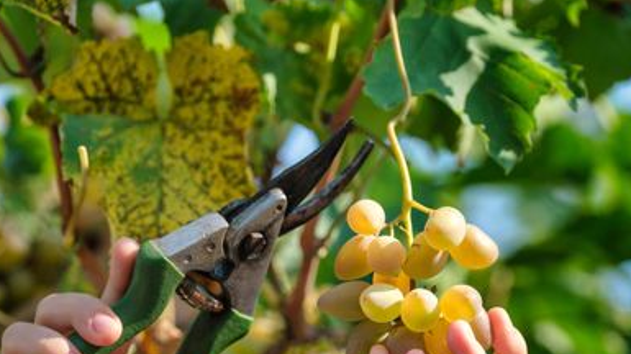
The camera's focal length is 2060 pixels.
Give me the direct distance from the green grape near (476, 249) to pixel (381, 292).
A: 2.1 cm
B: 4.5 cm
B
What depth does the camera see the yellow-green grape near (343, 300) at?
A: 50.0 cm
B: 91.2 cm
B
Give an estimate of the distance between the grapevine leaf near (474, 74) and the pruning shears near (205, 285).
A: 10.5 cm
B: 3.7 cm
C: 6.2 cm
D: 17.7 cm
D
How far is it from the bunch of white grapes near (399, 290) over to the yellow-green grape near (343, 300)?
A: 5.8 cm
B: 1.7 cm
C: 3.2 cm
C
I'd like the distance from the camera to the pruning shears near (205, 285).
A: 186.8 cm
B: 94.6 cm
B
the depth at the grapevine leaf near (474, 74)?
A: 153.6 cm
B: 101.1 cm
B
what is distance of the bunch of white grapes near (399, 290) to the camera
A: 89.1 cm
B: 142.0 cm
A
